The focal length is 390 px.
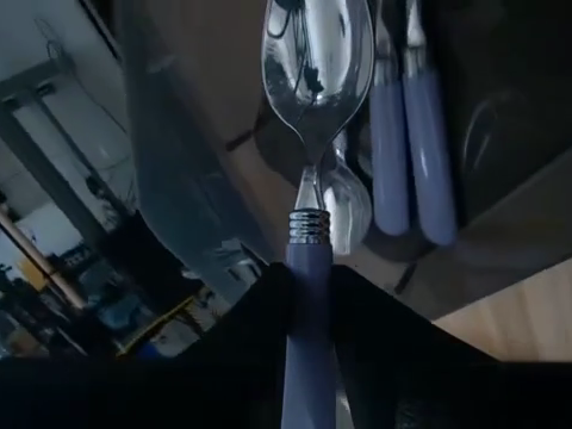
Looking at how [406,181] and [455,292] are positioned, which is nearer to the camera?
[406,181]

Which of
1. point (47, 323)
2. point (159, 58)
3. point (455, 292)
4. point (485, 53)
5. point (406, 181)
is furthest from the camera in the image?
point (47, 323)

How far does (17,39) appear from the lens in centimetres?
245.2

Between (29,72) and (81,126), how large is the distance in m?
0.45

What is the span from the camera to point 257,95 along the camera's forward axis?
0.21 meters

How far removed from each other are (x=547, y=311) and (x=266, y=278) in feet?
0.52

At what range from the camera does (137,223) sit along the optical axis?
210.1 cm

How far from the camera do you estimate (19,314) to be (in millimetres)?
2253

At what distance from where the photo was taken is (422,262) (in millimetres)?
211

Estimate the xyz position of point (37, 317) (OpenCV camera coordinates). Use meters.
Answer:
(-1.503, 0.623, 2.287)

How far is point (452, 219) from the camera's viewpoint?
0.560 ft

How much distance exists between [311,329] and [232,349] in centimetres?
3.6

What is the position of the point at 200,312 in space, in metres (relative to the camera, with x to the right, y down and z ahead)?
(-0.770, 0.886, 3.457)

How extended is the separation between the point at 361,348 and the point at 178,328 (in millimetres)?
3288

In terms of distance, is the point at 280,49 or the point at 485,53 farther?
the point at 485,53

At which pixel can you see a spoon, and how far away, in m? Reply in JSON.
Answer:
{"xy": [308, 72], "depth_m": 0.103}

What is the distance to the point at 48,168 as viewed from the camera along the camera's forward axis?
2.16m

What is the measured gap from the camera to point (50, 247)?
2295 mm
